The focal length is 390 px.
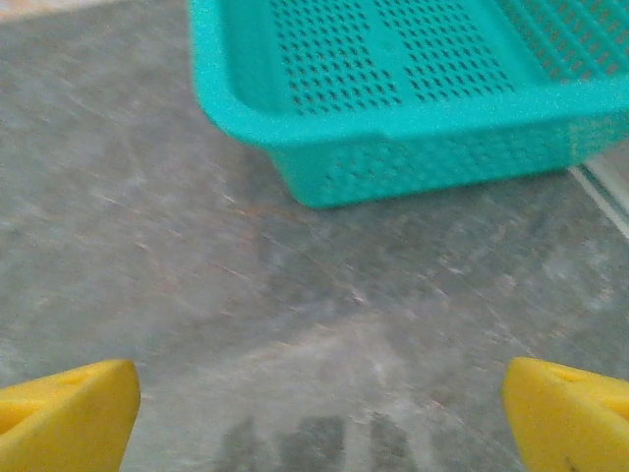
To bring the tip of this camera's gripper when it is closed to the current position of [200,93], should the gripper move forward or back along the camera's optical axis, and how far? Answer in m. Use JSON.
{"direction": "forward", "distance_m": 0.044}

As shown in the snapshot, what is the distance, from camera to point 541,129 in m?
0.17

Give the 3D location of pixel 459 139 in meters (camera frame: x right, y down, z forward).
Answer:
(0.062, -0.041, 0.169)

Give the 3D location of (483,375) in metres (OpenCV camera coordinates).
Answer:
(0.083, 0.072, 0.192)

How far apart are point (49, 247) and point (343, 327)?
178 mm

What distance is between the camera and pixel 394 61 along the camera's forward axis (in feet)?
0.99

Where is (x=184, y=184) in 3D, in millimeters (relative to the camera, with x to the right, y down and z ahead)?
(-86, -31, 246)

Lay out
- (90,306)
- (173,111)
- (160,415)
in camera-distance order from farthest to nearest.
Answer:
1. (173,111)
2. (90,306)
3. (160,415)

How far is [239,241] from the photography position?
0.23 metres

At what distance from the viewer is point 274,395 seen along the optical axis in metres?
0.19

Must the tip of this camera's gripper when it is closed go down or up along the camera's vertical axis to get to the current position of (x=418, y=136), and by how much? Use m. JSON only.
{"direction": "up", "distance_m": 0.068}

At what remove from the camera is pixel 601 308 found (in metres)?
0.21

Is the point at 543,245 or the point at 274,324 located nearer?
the point at 274,324

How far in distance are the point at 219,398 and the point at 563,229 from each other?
220 millimetres

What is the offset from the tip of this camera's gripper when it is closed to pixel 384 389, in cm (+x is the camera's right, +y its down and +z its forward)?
(3.2, 4.2, 9.5)

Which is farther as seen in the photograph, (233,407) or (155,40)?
(155,40)

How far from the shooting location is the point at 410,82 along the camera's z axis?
292 millimetres

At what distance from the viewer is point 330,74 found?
0.29 metres

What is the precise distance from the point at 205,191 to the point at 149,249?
0.162 ft

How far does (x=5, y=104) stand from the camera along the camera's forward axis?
279mm

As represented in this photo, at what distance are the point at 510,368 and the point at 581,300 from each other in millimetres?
156

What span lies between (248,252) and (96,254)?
0.09 m

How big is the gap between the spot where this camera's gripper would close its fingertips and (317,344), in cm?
10.8

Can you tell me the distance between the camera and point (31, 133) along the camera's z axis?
0.27 metres

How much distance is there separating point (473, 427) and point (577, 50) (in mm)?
249

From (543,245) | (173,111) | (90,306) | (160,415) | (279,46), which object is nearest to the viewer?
(160,415)

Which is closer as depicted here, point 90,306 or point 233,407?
point 233,407
